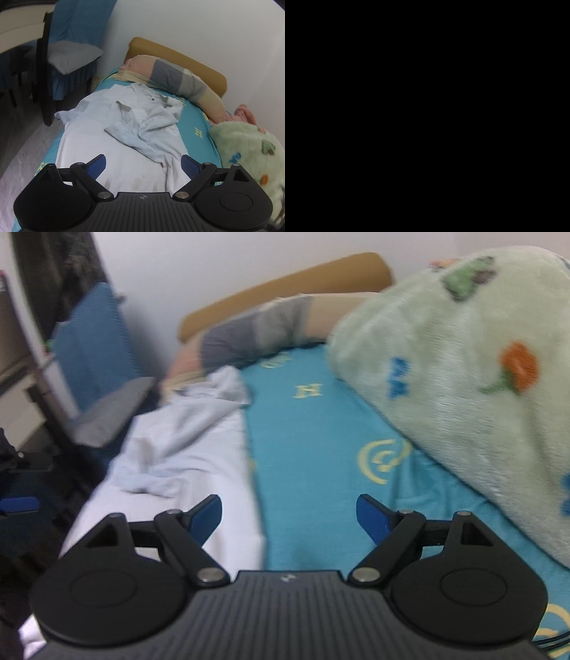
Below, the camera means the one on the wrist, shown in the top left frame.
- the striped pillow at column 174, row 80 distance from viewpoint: 0.635 meters.
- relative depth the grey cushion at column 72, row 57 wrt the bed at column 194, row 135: 0.097 meters.
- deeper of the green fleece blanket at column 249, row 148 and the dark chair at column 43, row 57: The dark chair.
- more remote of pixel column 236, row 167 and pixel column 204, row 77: Pixel column 204, row 77.
